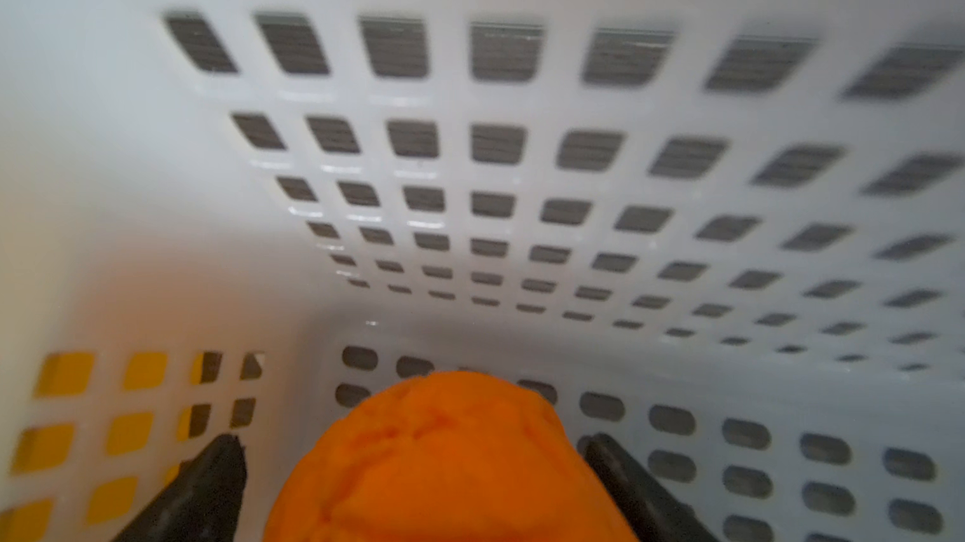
Operator: In this image, how far are the gripper's fingertips from the white perforated basket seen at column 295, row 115?
A: 7.6 centimetres
B: 16.3 centimetres
C: 23.8 centimetres
D: 11.1 centimetres
Robot: A
